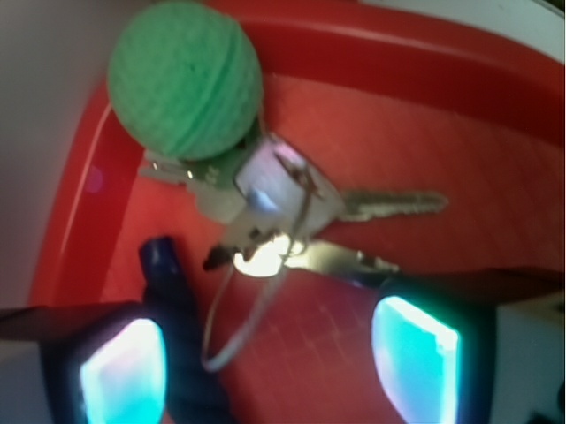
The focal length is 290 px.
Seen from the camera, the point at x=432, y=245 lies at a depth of 80 millimeters.
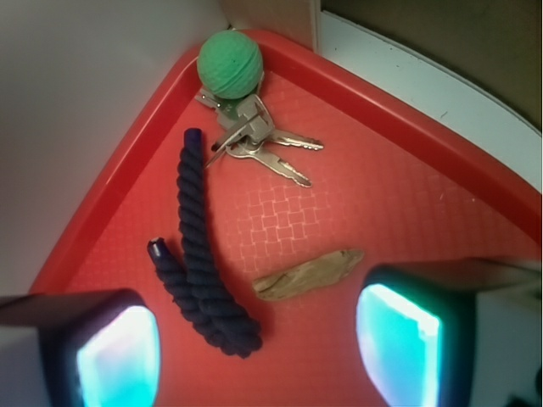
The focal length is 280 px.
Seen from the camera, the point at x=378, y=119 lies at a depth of 163 millimeters.
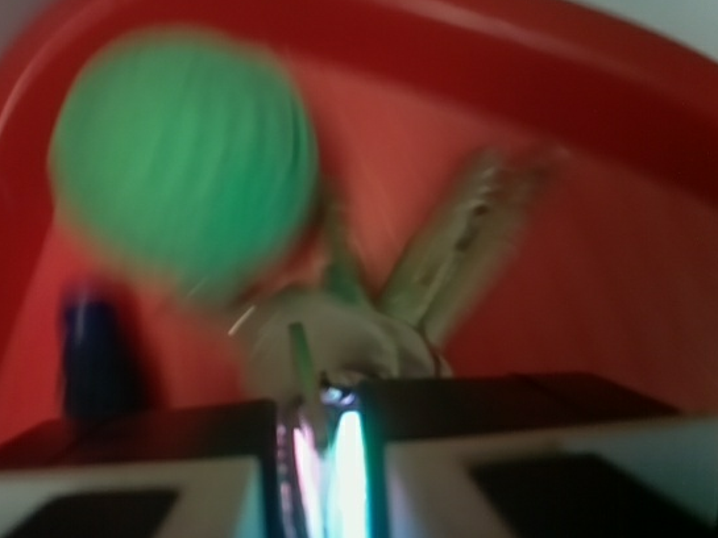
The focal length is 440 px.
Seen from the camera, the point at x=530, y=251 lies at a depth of 93 millimeters.
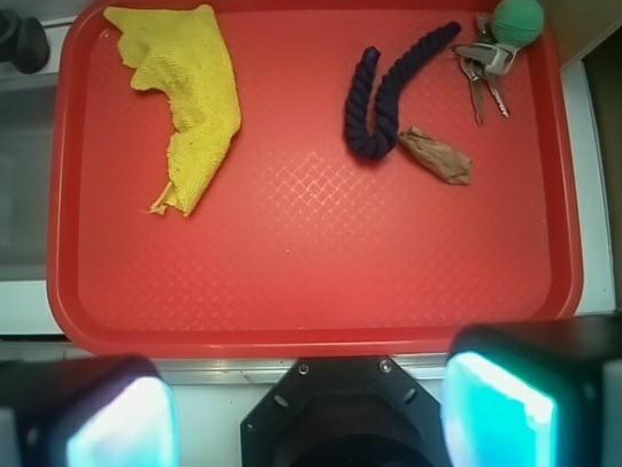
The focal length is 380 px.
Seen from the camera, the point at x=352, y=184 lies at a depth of 302 millimeters.
